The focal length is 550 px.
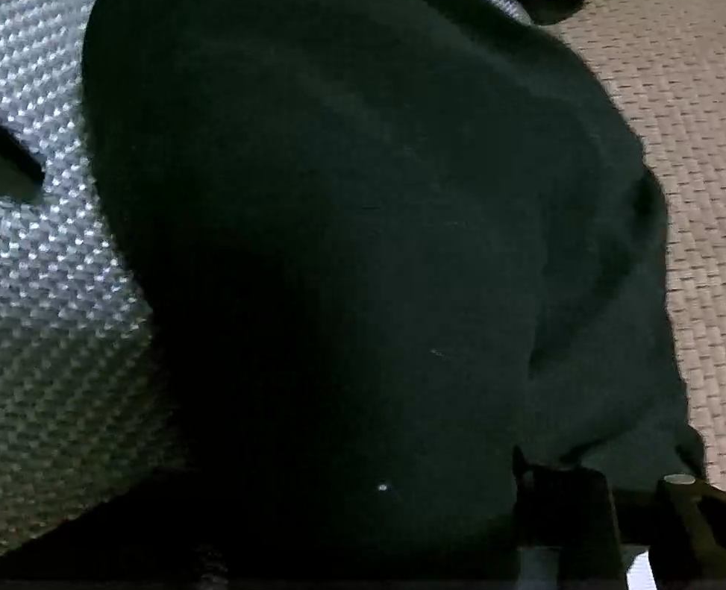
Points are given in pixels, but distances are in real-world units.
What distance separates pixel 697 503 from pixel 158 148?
0.361 ft

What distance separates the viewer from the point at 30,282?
91 millimetres

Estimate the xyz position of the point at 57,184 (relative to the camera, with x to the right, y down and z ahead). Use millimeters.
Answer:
(-64, -23, 99)

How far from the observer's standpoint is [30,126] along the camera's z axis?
0.10 m

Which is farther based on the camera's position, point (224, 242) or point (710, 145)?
point (710, 145)

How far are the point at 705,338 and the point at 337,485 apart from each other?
1.331 ft

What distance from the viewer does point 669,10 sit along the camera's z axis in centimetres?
39.0

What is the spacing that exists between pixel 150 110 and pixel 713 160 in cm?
44.5

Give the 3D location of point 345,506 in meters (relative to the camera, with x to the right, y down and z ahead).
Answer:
(-0.003, 0.030, 0.074)

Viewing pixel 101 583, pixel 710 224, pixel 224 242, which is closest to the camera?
pixel 101 583

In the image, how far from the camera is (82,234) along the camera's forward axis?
102mm

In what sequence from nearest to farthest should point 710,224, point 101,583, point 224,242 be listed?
point 101,583
point 224,242
point 710,224

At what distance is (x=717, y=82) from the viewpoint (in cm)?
37.5

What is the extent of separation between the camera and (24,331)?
0.289 feet

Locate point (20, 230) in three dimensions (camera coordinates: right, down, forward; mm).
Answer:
(-67, -13, 91)

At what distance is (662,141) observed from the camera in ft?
1.33

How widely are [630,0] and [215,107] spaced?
48.8cm

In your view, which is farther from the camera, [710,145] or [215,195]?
[710,145]

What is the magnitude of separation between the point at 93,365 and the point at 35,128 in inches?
1.99

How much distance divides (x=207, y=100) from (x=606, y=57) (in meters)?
0.46

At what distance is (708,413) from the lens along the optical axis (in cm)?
36.4

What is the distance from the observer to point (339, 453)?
76 mm
